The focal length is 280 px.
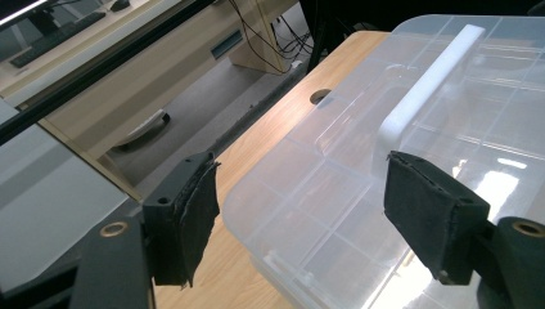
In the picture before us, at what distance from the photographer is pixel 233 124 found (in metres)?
1.659

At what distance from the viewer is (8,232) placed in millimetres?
1136

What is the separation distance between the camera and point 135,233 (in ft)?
0.209

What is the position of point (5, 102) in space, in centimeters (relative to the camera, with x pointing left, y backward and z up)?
(96.0, -99.5, 18.6)

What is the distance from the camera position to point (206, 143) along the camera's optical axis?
1.625m

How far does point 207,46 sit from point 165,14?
264 mm

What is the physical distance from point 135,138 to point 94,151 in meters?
0.548

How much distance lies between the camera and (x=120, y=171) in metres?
1.682

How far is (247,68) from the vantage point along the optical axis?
2.049 m

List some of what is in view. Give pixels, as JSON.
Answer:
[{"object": "lid", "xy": [361, 189]}]

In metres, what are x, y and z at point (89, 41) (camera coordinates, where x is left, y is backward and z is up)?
(0.741, -1.115, 0.452)

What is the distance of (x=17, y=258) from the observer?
1.188 m

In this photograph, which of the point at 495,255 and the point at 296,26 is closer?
the point at 495,255

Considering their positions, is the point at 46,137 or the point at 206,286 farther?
the point at 46,137

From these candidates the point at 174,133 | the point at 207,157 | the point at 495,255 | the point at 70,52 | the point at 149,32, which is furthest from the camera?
the point at 174,133

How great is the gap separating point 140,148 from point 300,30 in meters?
1.343

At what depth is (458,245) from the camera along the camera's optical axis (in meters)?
0.070

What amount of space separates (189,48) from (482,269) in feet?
4.977
